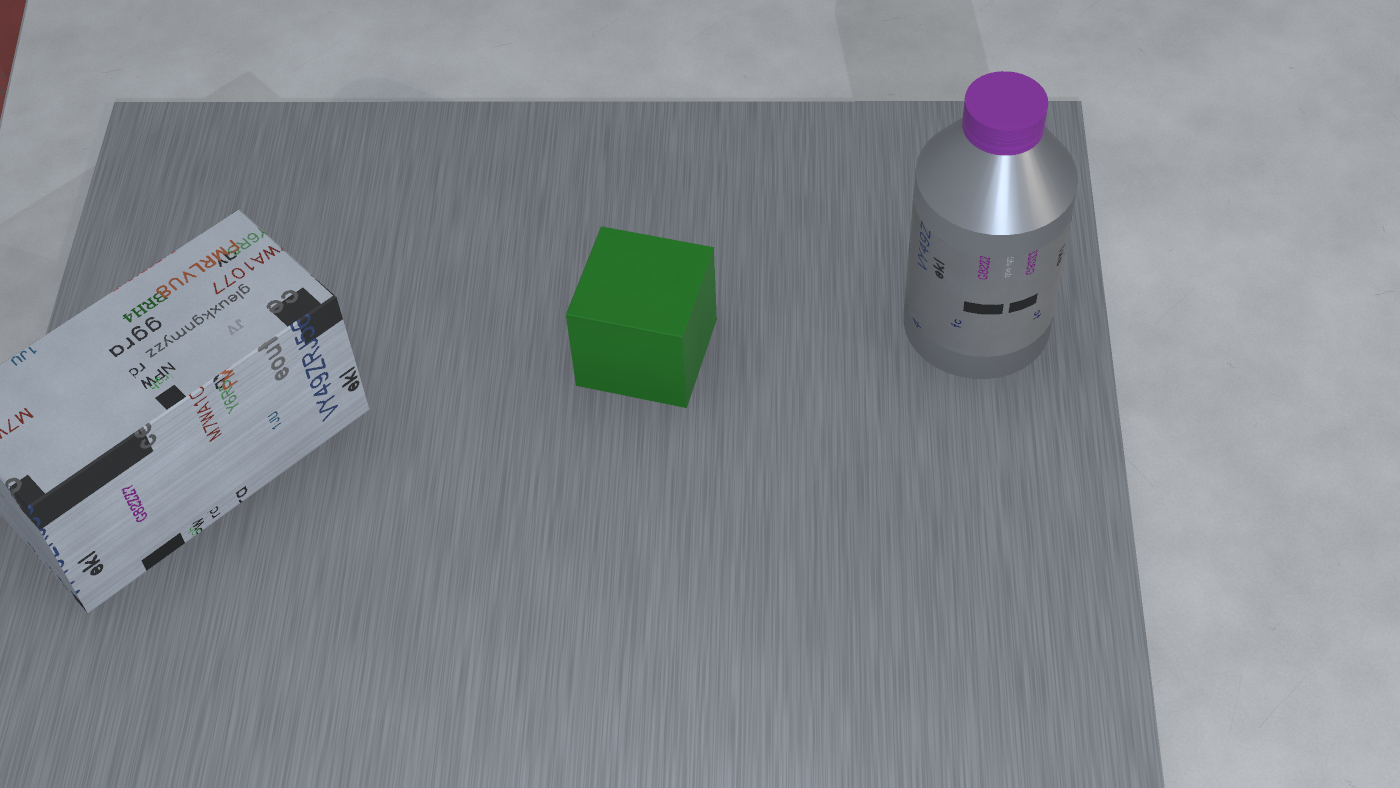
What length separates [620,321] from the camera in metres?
0.739

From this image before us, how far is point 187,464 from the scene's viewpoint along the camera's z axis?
71.3 centimetres

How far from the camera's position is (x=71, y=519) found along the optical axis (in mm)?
684

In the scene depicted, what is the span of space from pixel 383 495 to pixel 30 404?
0.449ft

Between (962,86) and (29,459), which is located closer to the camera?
(29,459)

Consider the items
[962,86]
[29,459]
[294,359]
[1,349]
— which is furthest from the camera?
[962,86]

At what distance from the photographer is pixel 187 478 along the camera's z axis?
718 millimetres

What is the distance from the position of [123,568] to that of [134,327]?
0.301 feet

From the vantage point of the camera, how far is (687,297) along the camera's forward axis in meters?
0.745

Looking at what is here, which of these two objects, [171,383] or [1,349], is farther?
[1,349]

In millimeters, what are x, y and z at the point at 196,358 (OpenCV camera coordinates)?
(-185, -13, 701)

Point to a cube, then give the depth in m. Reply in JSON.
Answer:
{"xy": [642, 316], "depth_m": 0.740}

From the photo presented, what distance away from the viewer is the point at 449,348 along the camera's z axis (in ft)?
2.605

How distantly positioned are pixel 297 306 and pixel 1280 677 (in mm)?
386

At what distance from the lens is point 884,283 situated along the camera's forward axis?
807 millimetres

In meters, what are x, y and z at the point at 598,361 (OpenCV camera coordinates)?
(-0.040, -0.013, 0.762)

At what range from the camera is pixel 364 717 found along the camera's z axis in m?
0.694

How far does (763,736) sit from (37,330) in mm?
361

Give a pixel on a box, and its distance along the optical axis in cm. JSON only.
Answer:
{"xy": [170, 406], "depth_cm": 68.9}
